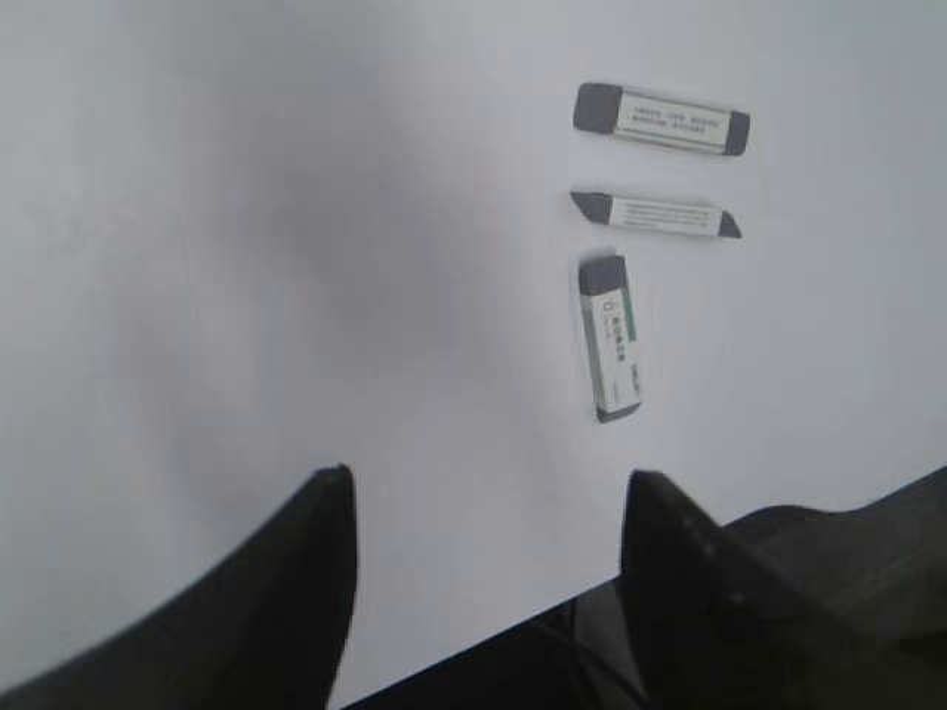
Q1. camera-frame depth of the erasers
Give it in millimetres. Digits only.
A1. 262

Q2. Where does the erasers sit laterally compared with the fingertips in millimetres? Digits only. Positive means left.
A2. -48

